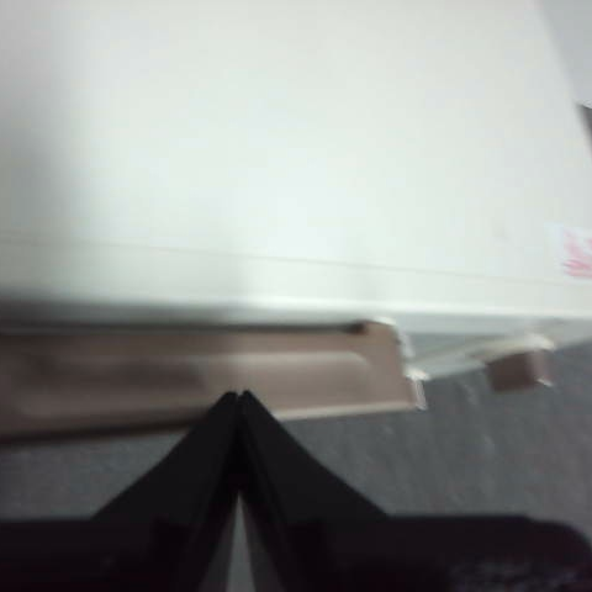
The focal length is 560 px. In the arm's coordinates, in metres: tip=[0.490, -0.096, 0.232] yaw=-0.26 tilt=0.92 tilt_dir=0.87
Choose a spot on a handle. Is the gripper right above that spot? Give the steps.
Handle: pixel (156, 386)
Spot straight below the gripper: (40, 511)
Error right in the picture ≈ -0.015 m, ignoring height (the point only appears right of the landing spot because of the viewpoint)
Error up in the picture ≈ 0.013 m
Picture right, in the arm's axes = (cos(yaw), sin(yaw)) = (cos(-0.26), sin(-0.26)) = (0.966, -0.257)
Picture up, in the arm's axes = (-sin(yaw), cos(yaw)) = (0.257, 0.966)
Move = error right × picture right + error up × picture up = -0.015 × (0.966, -0.257) + 0.013 × (0.257, 0.966) = (-0.011, 0.016) m
New position = tip + move = (0.490, -0.096) + (-0.011, 0.016) = (0.479, -0.080) m
Length of the move = √((-0.011)² + 0.016²) = 0.019 m
Lined up (within 0.02 m)? 0.019 < 0.02, so yes
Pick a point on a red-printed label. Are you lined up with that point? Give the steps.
Red-printed label: pixel (588, 253)
Spot straight below the gripper: (40, 511)
Error right in the picture ≈ 0.169 m
Error up in the picture ≈ 0.092 m
Picture right, in the arm's axes = (cos(yaw), sin(yaw)) = (cos(-0.26), sin(-0.26)) = (0.966, -0.257)
Picture up, in the arm's axes = (-sin(yaw), cos(yaw)) = (0.257, 0.966)
Move = error right × picture right + error up × picture up = 0.169 × (0.966, -0.257) + 0.092 × (0.257, 0.966) = (0.187, 0.045) m
New position = tip + move = (0.490, -0.096) + (0.187, 0.045) = (0.677, -0.051) m
Length of the move = √(0.187² + 0.045²) = 0.192 m
Lined up (within 0.02 m)? 0.192 ≥ 0.02, so no
